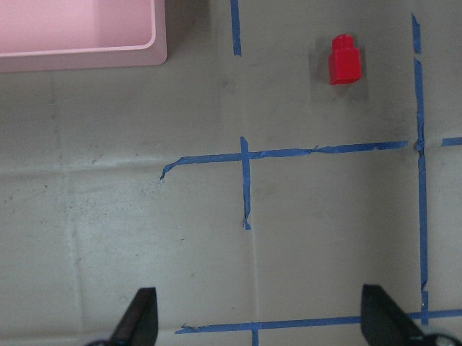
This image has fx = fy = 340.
> How far does the hand need to go straight ahead to be even with the red block?
roughly 27.8 cm
> Give the horizontal offset in the image from the fingertips to the red block.
right 12.7 cm
> Give the up/down error between the gripper's forward axis and the red block, measured in the wrist camera view.
up 17.2 cm
